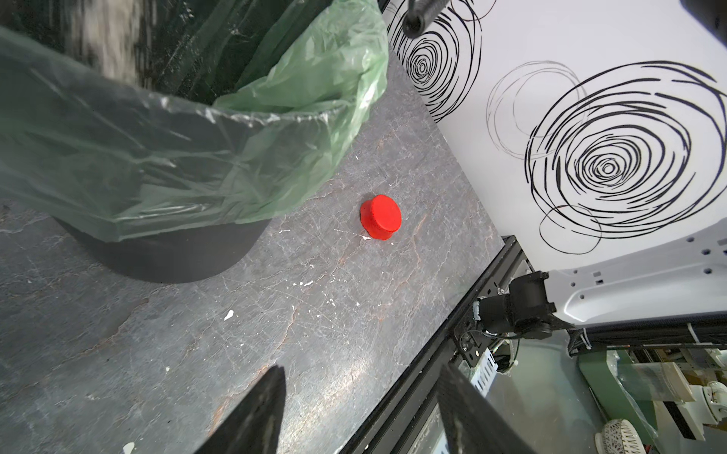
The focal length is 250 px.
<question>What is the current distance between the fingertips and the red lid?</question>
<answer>33.6 centimetres</answer>
